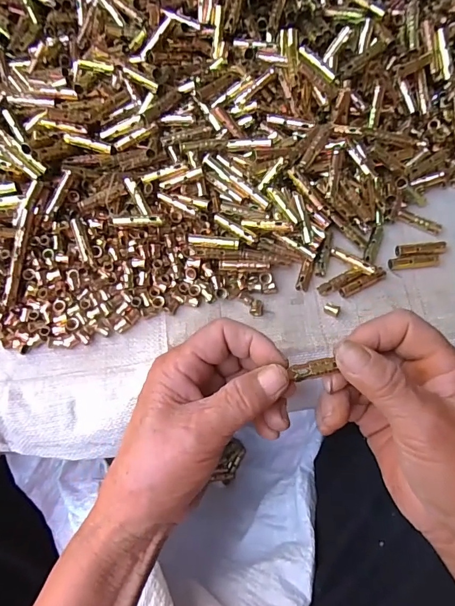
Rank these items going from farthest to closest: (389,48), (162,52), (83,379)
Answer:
(162,52), (389,48), (83,379)

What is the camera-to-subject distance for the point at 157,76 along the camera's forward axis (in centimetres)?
33.9

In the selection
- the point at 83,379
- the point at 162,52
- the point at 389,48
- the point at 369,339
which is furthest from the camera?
the point at 162,52

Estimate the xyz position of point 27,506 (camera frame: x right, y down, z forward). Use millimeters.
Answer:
(-169, 173, 348)

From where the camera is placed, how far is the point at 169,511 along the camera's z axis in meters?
0.21

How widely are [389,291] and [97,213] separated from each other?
0.799 feet

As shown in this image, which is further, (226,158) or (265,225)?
(226,158)

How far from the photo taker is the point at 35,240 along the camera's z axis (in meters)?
0.32

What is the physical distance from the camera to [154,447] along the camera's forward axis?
0.680 ft

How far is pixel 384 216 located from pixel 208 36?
0.720 ft

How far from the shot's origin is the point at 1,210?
33.0cm

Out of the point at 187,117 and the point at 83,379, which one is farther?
the point at 187,117

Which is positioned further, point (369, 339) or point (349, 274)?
point (349, 274)

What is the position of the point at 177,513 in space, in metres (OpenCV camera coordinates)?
(-0.026, 0.110, 0.214)

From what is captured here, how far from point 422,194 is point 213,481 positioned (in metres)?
0.47

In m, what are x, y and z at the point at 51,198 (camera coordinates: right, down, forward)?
(-0.144, -0.086, 0.335)

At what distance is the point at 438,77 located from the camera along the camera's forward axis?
34.3cm

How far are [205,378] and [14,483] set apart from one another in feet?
0.77

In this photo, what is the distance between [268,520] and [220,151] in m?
0.36

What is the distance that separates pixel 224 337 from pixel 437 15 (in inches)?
12.89

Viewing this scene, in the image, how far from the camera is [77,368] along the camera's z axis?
12.06 inches

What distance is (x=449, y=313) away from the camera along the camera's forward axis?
12.56 inches

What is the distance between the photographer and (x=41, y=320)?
31.1cm
